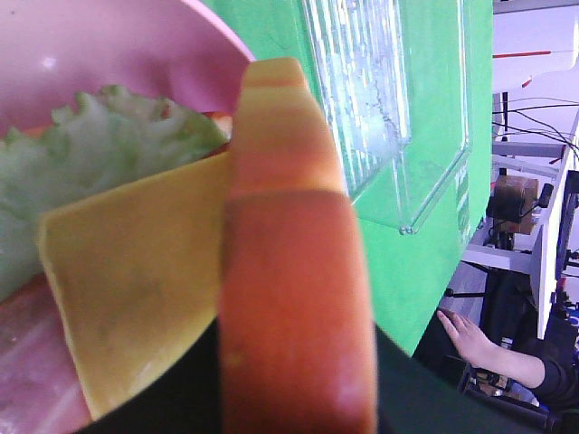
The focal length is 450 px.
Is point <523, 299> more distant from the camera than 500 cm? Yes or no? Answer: no
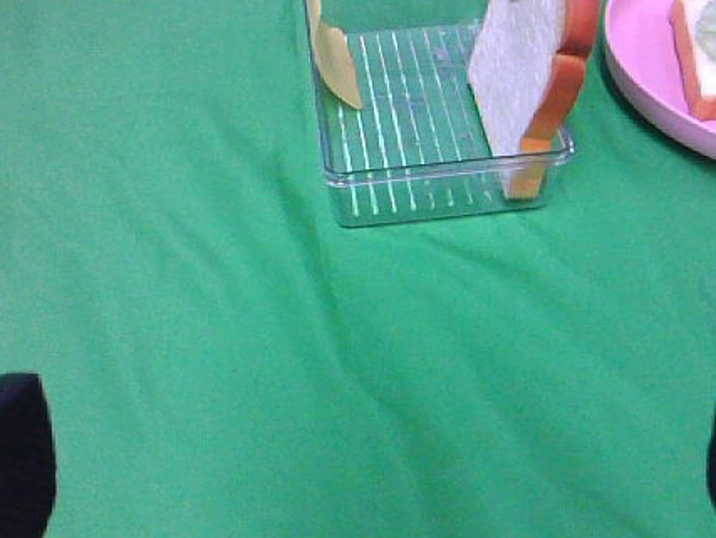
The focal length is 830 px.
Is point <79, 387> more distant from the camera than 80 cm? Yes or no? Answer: no
